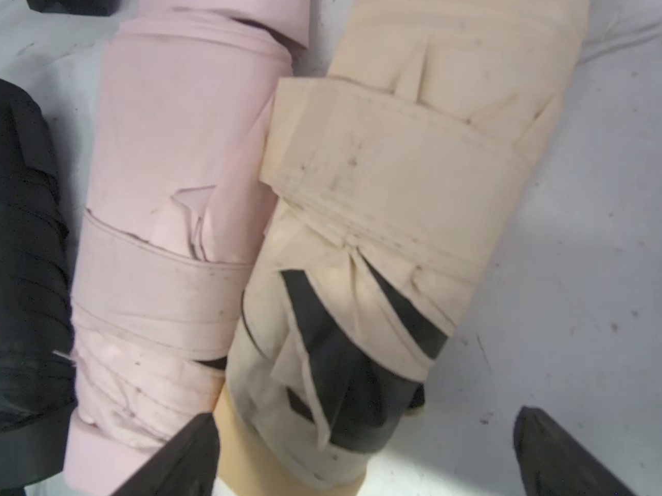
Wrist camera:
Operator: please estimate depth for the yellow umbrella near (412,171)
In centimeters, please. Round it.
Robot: 7 cm
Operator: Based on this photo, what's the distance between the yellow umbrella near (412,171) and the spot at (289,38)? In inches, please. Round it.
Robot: 3 in
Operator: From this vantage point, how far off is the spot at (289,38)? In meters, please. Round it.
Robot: 0.12 m
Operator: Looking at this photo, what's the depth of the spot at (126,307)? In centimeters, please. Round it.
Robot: 12 cm
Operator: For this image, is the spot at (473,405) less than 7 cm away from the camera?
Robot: no
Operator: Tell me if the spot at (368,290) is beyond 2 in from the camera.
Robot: yes
